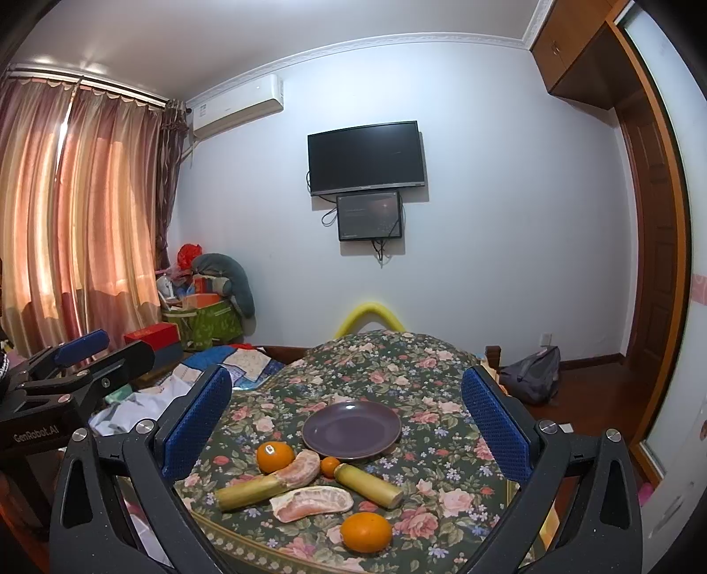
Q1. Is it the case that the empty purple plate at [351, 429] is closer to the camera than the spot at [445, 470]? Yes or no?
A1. no

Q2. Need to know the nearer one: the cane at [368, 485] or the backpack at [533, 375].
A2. the cane

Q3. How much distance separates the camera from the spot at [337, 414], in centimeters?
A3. 54.8 cm

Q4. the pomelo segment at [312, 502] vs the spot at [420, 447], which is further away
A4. the spot at [420, 447]

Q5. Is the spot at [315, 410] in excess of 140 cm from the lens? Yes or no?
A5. no

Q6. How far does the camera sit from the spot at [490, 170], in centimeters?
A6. 141.0 cm

